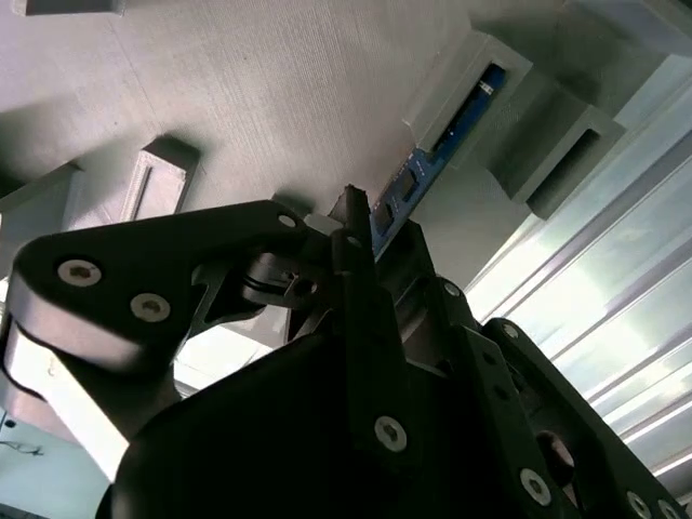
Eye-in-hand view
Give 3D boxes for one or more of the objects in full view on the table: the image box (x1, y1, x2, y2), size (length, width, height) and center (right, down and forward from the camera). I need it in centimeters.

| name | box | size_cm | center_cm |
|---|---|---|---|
| gray slotted block | [404, 30, 533, 162] | [3.5, 1.7, 2.4] | [3.5, -5.1, 13.1] |

